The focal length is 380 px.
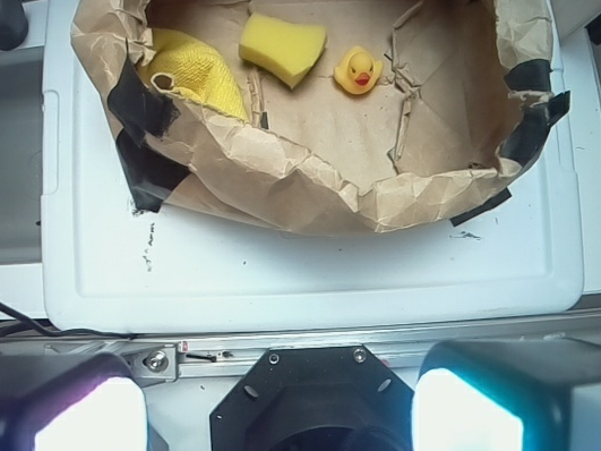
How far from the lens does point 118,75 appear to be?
183 millimetres

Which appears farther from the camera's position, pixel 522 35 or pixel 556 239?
pixel 556 239

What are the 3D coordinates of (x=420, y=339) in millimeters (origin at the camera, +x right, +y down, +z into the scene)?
(91, 86, 285)

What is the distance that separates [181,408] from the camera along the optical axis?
26.8 cm

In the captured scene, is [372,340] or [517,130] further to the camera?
[372,340]

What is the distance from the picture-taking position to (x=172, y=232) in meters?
0.280

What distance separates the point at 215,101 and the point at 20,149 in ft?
0.613

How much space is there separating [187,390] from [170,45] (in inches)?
10.17

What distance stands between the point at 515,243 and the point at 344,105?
0.170m

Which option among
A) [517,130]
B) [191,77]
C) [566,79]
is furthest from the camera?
[566,79]

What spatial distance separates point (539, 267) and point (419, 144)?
13.5 centimetres

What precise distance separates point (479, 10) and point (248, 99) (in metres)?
0.178

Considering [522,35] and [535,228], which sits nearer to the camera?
[522,35]

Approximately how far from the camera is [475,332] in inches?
11.35

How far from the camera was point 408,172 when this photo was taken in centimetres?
28.9

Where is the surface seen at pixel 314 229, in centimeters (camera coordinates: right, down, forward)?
(0.7, 0.2, 18.3)

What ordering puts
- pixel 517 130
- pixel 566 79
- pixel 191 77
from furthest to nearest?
1. pixel 566 79
2. pixel 191 77
3. pixel 517 130

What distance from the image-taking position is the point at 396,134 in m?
0.293

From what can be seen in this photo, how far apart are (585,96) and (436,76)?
0.440ft

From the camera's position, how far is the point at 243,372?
0.895 feet

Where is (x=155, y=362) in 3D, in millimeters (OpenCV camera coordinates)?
(-110, 104, 270)

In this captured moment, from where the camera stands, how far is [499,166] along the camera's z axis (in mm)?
188

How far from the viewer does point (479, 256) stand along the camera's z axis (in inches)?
11.56
